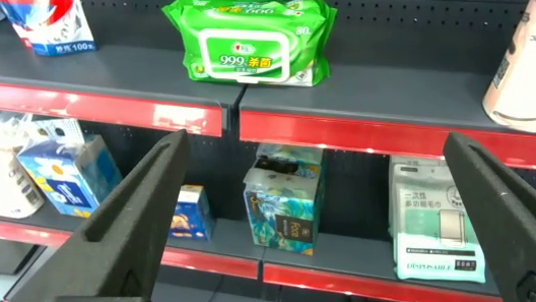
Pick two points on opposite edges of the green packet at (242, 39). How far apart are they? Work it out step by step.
Actual span: about 18.4 cm
Edges: (181, 36), (324, 43)
Apparent span = sqrt((324 - 181)^2 + (43 - 36)^2) = 143 px
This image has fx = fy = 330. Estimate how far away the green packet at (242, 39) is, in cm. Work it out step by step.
Distance = focal length * actual span / apparent span = 330 * 18.4 / 143 = 42.5 cm
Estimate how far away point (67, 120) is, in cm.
64.4
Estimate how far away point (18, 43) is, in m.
0.562
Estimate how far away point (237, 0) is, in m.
0.443
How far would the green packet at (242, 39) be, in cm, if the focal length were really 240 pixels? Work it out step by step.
Distance = focal length * actual span / apparent span = 240 * 18.4 / 143 = 30.9 cm
